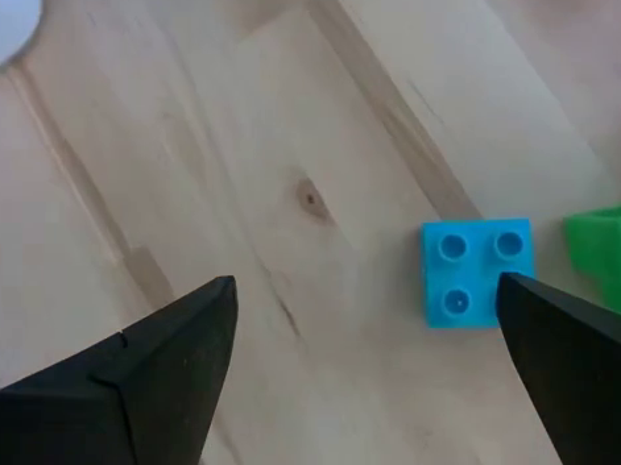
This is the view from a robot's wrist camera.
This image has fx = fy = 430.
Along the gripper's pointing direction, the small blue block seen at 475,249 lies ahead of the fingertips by 2.1 cm.
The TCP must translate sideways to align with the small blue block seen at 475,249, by 3.1 cm to the right.
